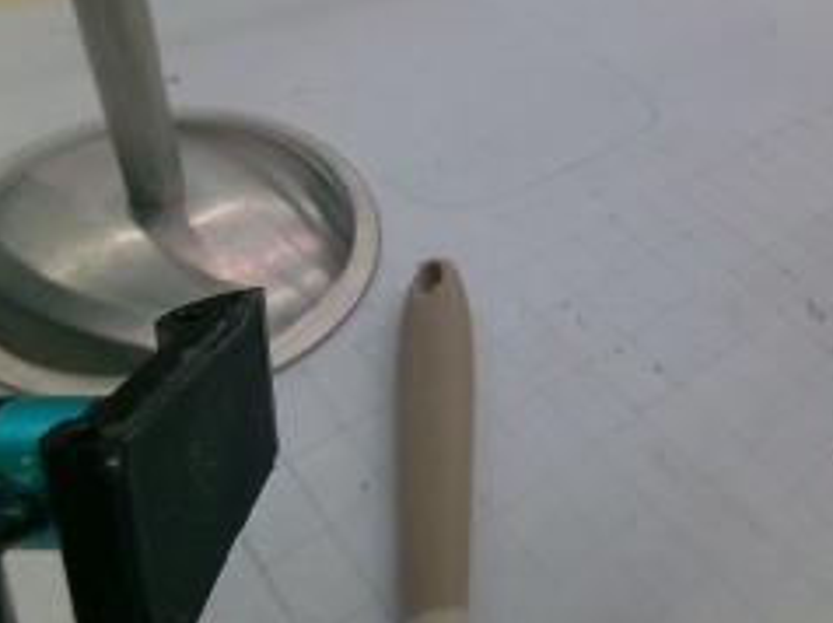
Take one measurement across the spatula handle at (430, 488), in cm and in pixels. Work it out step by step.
Actual size ≈ 1.9 cm
Opposite edges: (400, 488), (470, 488)
Size in pixels = 470 - 400 = 70 px
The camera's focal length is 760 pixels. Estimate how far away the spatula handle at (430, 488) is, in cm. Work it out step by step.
Depth = focal length * actual size / size in pixels = 760 * 1.9 / 70 = 20.6 cm
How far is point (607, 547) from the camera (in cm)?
20.8
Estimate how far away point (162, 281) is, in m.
0.24
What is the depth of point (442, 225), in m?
0.29
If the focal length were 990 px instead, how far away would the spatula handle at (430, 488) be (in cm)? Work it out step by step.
Depth = focal length * actual size / size in pixels = 990 * 1.9 / 70 = 26.9 cm
